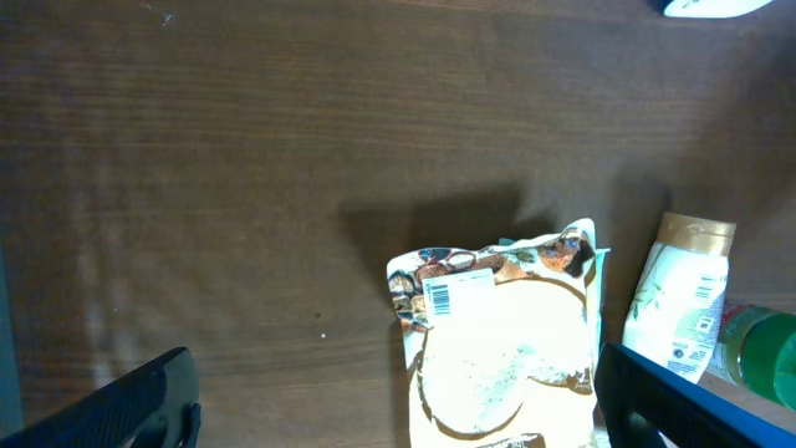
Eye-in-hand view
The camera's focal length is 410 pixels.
(1) Suppose the camera were aimed squarely at the gold cap seen at <700, 235>. Which way, left or right, should it pan to center the small barcode seen at <440, 298>?
Solution: left
(2) Is it untrue that the small barcode seen at <440, 298> is not right of the gold cap seen at <700, 235>?
Solution: no
